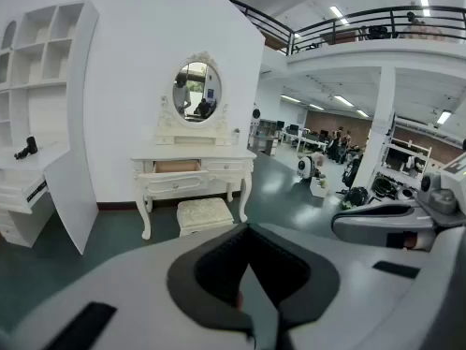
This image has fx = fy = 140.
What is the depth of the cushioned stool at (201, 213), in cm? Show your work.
True span: about 35.8 cm
Edge pixels: (177, 219), (228, 208)
Span in the image = sqrt((228 - 177)^2 + (219 - 208)^2) = 52 px
Depth = focal length * true span / span in the image = 140 * 35.8 / 52 = 96.4 cm
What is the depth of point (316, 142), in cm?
550.0
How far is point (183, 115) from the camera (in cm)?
121.6
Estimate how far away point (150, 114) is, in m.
1.08
